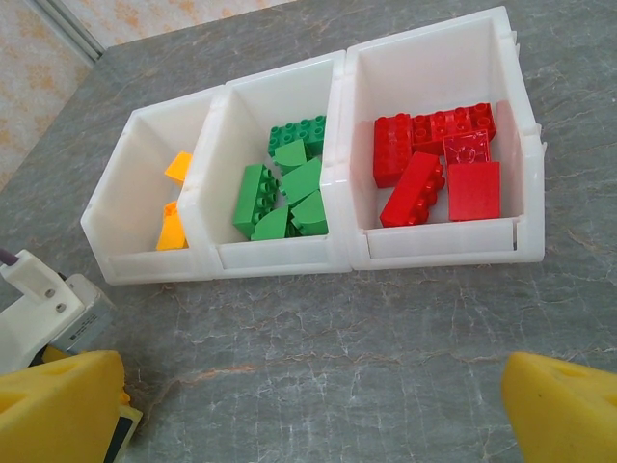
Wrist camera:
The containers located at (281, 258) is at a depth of 282 mm.
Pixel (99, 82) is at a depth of 684 mm.
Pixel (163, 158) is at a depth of 422 mm.
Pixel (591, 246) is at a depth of 243 mm.
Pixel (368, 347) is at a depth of 264 mm.
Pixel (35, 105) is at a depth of 722 mm.
